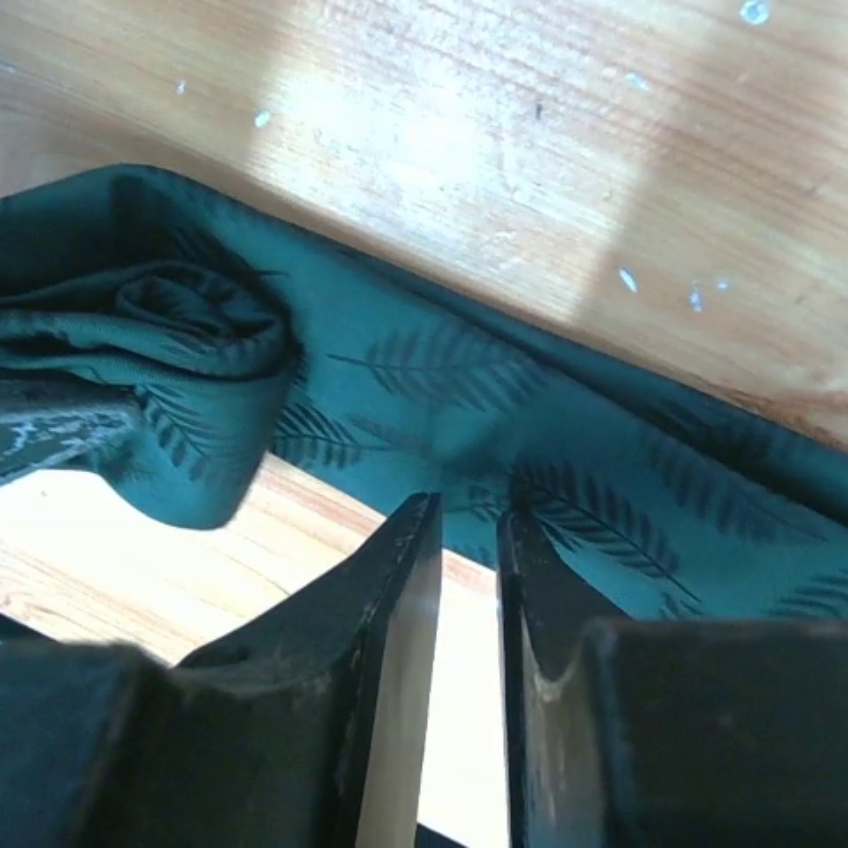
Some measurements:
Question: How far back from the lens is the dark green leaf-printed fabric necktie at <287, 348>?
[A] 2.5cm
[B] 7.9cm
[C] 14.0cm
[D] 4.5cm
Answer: C

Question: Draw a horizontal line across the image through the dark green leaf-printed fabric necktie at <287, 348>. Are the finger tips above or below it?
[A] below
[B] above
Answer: A

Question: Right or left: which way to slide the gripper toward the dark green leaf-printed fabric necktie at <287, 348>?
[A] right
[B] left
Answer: B

